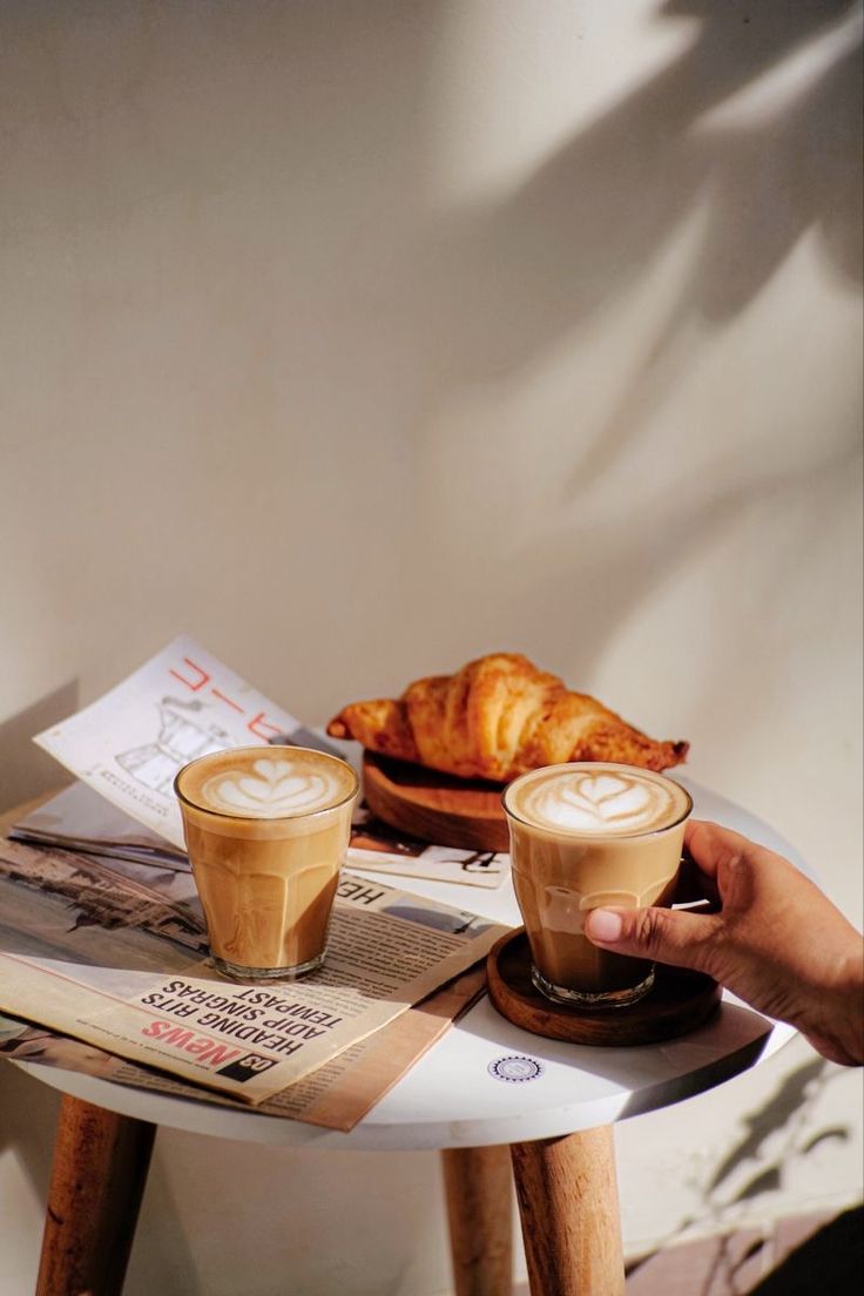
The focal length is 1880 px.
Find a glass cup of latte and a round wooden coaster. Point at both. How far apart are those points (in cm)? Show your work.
Glass cup of latte: pixel (591, 870), depth ≈ 75.7 cm
Round wooden coaster: pixel (598, 1025), depth ≈ 75.4 cm
Gap in the image plane ≈ 6.2 cm
Depth gap = 75.7 - 75.4 = 0.3 cm
Distance = √(gap in the image plane² + depth gap²) = √(6.2² + 0.3²) = 6.2 cm
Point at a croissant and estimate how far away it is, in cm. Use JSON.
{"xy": [498, 723], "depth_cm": 94.9}
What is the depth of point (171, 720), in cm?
98.4
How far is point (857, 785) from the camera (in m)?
1.230
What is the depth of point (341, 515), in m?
1.091
